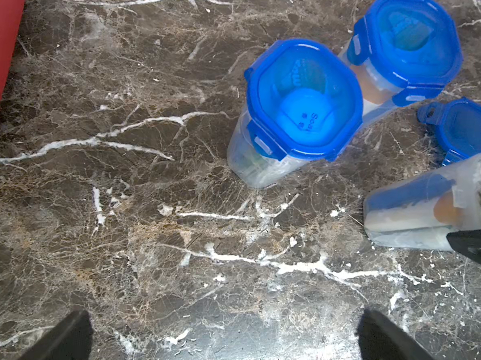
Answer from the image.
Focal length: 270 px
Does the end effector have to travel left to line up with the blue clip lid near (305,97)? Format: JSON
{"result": false}

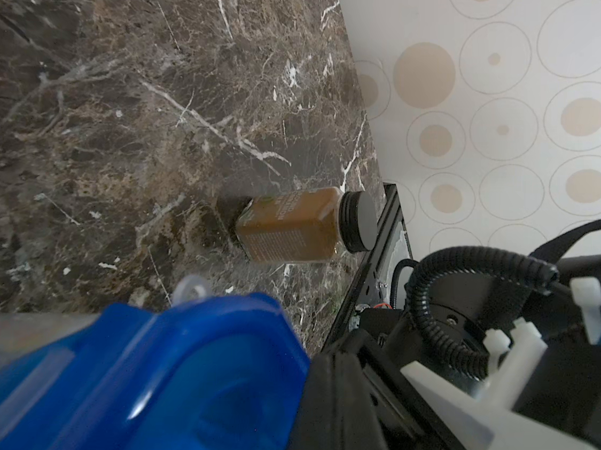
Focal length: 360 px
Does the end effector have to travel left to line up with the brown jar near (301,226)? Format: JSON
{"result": true}

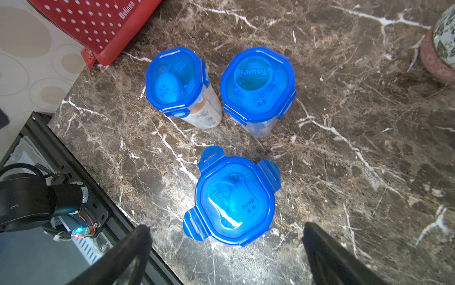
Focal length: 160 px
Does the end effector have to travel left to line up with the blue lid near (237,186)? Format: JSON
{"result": false}

